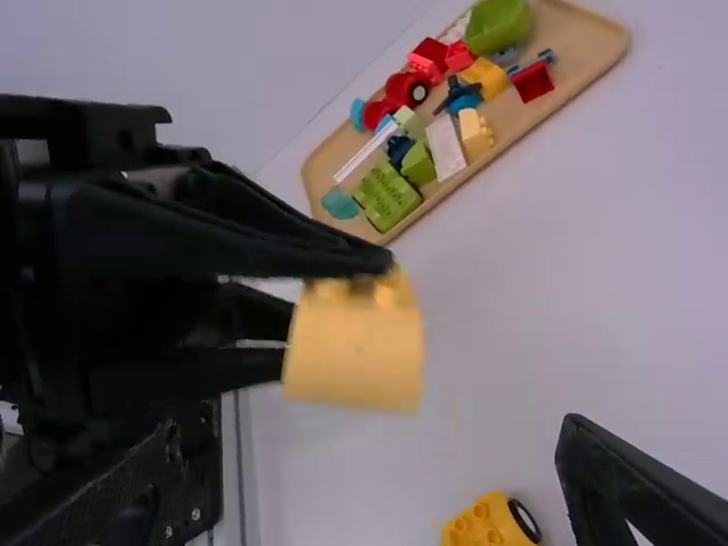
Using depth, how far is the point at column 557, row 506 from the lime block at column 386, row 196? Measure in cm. 33.4 centimetres.
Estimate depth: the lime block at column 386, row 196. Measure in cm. 49.5 centimetres.
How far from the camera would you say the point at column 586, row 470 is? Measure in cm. 8.1 centimetres.
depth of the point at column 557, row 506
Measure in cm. 27.5 centimetres.
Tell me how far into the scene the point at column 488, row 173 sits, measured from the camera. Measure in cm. 44.8 centimetres.
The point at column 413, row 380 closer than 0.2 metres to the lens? Yes.
